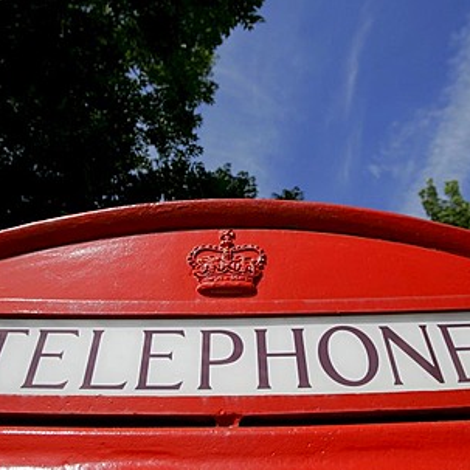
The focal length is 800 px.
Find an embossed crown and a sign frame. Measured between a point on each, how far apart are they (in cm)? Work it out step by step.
Embossed crown: at (227, 267), depth ≈ 96.5 cm
Sign frame: at (242, 402), depth ≈ 81.1 cm
Difference across the image ≈ 12.8 cm
Depth difference = 96.5 - 81.1 = 15.4 cm
Distance = √(difference across the image² + depth difference²) = √(12.8² + 15.4²) = 20.0 cm
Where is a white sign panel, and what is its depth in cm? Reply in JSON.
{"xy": [230, 354], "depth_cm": 86.0}
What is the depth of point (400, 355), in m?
0.86
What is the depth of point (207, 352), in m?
0.86
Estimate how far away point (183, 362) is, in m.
0.85
